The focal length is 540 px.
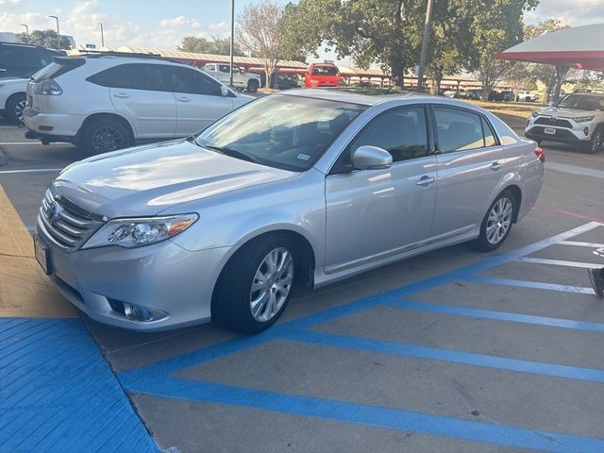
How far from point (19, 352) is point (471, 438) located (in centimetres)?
272

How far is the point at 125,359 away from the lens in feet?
11.1

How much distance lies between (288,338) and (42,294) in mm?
1884

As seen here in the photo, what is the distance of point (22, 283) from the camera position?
4.21 meters

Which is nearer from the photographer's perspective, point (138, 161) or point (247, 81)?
point (138, 161)

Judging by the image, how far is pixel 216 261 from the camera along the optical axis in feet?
10.9

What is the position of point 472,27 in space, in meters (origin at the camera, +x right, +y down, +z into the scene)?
(8.56, -9.98, 27.27)

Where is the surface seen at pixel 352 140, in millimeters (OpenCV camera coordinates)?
(389, -666, 4184)

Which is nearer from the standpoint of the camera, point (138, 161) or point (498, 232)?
point (138, 161)

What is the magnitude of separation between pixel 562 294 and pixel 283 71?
4860cm

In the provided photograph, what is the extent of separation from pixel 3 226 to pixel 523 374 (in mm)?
4920

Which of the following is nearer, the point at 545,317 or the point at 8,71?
the point at 545,317

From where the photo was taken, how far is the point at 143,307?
10.5ft

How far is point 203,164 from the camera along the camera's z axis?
4043mm

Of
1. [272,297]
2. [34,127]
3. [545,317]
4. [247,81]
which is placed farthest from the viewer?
[247,81]

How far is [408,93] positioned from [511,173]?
59.6 inches

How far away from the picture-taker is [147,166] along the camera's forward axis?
3.99 m

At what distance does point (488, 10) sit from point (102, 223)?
27.8 metres

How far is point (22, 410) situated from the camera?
2.84m

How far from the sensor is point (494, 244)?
6.00 m

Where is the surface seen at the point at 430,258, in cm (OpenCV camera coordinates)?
(136, 33, 575)

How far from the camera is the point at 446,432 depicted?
296cm

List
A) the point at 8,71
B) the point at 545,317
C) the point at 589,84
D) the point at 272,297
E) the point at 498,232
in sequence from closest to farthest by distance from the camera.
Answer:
1. the point at 272,297
2. the point at 545,317
3. the point at 498,232
4. the point at 8,71
5. the point at 589,84
